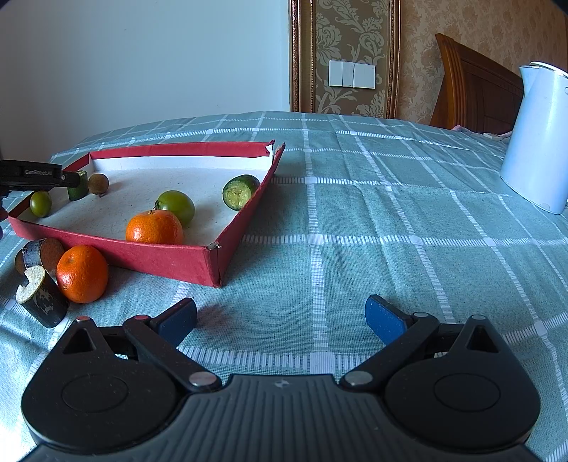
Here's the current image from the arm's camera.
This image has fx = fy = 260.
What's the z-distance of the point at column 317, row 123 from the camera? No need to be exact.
That's 50 cm.
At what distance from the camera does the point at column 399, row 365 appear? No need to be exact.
It's 6 cm away.
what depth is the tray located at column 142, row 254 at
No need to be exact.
Roughly 16 cm.
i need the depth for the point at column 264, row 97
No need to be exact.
That's 82 cm.
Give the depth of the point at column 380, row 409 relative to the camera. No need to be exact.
About 4 cm from the camera.
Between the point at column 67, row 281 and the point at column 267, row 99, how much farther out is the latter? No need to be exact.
69 cm farther.
